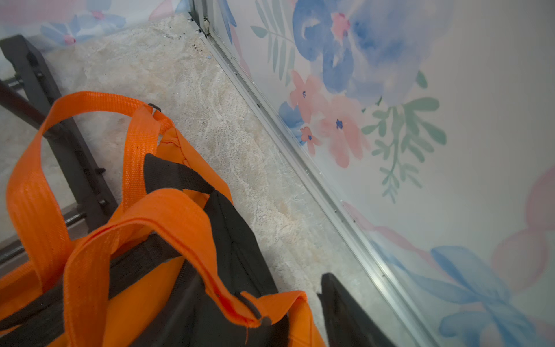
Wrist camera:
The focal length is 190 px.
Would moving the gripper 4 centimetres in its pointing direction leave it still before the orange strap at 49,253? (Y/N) Y.
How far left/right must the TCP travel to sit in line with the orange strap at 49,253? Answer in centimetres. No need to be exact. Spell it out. Eighteen centimetres to the left.
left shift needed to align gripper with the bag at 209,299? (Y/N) Y.
